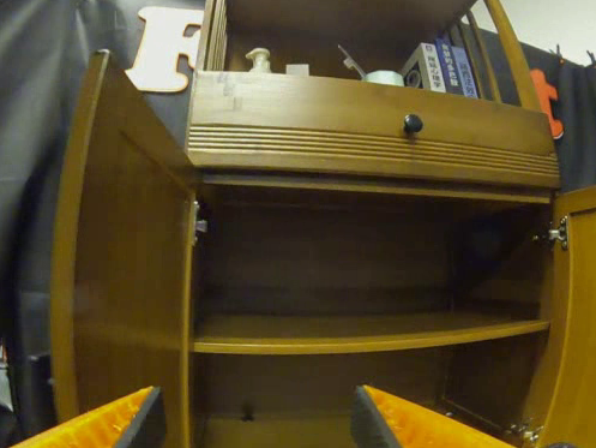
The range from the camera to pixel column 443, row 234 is 75.6 cm.
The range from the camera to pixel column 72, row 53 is 66.4 cm.
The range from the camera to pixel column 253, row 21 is 71.2 cm.
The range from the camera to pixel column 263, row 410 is 69.5 cm.
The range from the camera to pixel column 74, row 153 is 13.6 cm.
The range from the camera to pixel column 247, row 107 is 39.7 cm.
